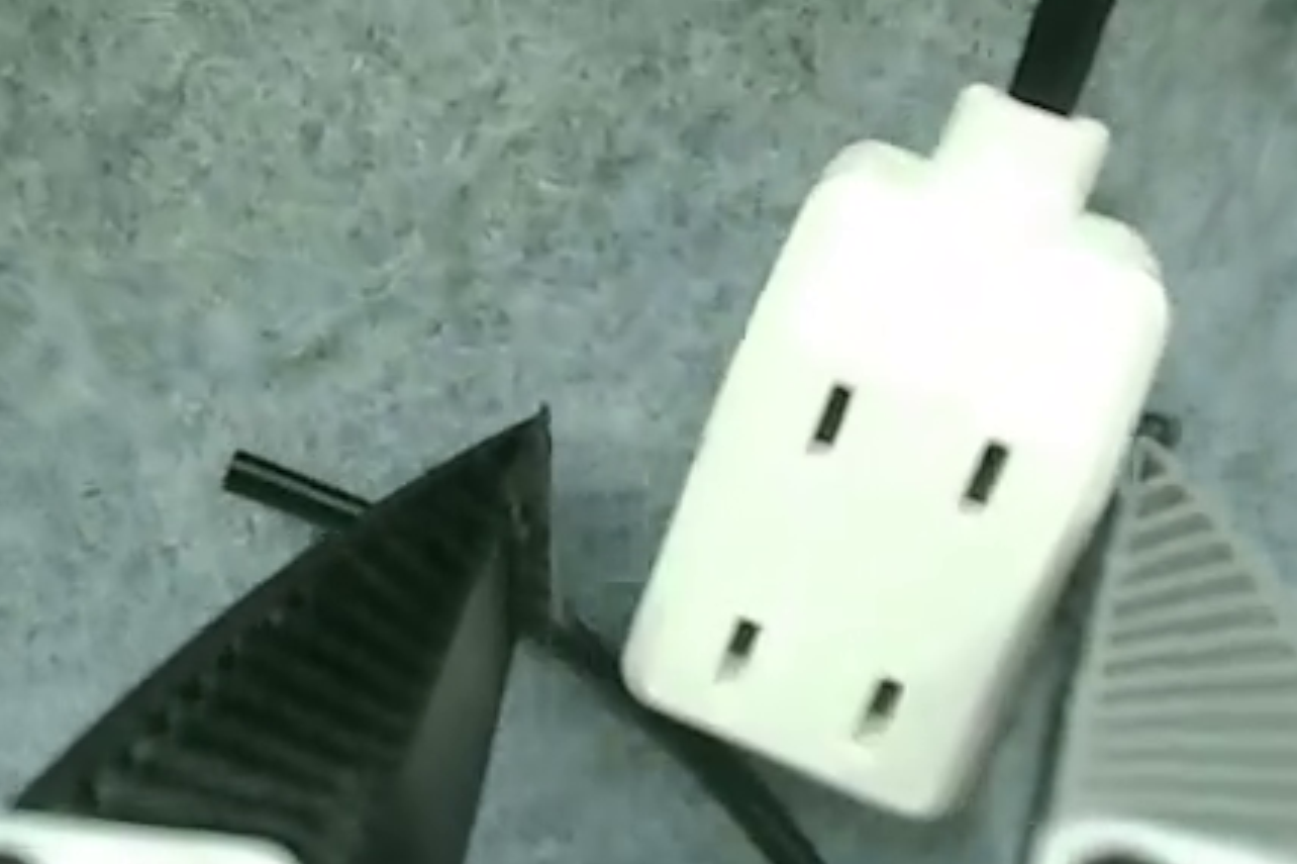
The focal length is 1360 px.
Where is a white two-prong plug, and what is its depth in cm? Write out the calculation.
Position in the image: (940, 377)
Endpoints: (774, 758), (1059, 115)
Size in pixels = √((1059 − 774)² + (758 − 115)²) = 703 px
Real size ≈ 5.5 cm
Distance = focal length × real size / size in pixels = 1360 × 5.5 / 703 = 10.6 cm
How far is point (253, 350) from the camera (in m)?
0.136
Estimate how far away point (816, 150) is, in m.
0.123
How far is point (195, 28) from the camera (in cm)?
13.4
